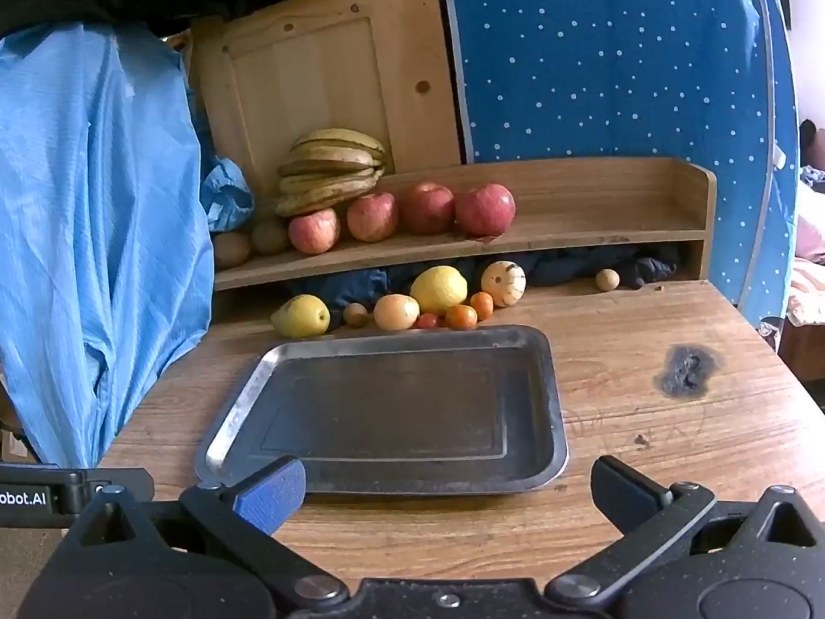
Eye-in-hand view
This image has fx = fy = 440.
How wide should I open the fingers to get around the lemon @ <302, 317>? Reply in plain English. The lemon @ <302, 317> measures 4.6 centimeters across.
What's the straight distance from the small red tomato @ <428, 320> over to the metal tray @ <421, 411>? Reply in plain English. The estimated distance from the metal tray @ <421, 411> to the small red tomato @ <428, 320> is 12.3 centimeters.
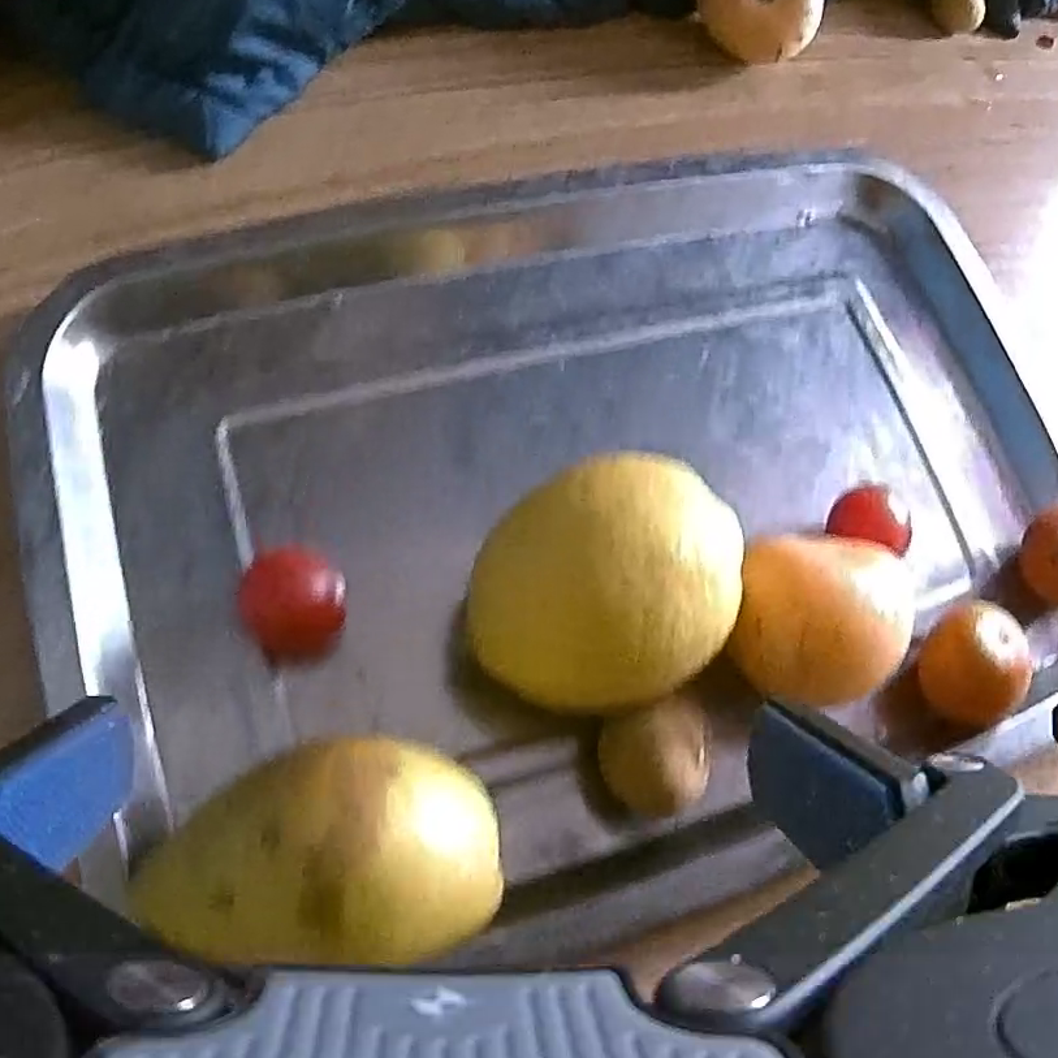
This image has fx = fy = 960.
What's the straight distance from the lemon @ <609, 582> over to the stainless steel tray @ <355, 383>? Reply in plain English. The estimated distance from the stainless steel tray @ <355, 383> to the lemon @ <609, 582> is 10.1 centimeters.
